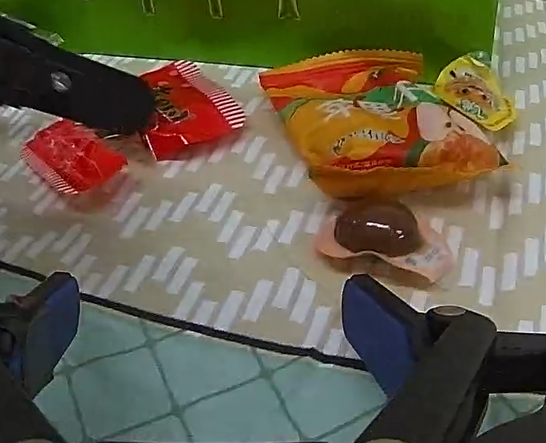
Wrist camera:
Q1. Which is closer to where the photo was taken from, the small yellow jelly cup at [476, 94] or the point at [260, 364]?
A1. The point at [260, 364]

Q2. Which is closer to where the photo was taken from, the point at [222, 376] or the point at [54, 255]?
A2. The point at [222, 376]

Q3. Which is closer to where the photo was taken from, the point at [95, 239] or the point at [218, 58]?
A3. The point at [95, 239]

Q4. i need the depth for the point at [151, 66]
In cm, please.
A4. 29.6 cm

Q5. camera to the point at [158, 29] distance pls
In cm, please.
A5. 28.5 cm

